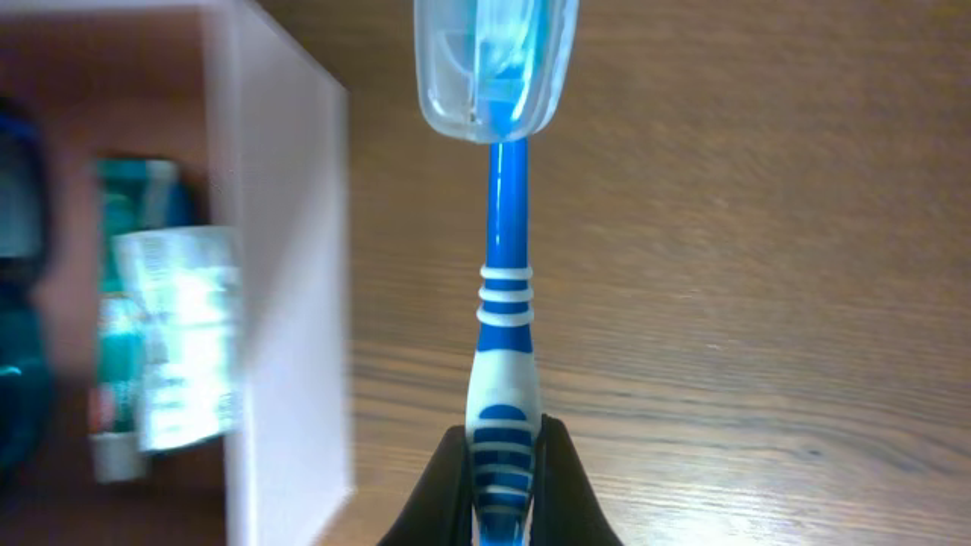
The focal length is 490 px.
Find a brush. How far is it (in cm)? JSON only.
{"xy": [505, 304], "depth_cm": 8.8}
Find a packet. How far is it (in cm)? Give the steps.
Location: (179, 334)
Endpoints: (174, 228), (198, 442)
Span in pixels = √((198 − 174)² + (442 − 228)²) = 215 px
True span ≈ 8.5 cm
Depth = focal length × true span / span in pixels = 490 × 8.5 / 215 = 19.4 cm
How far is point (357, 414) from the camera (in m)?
0.23
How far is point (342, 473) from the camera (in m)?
0.22
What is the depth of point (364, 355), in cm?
22.8
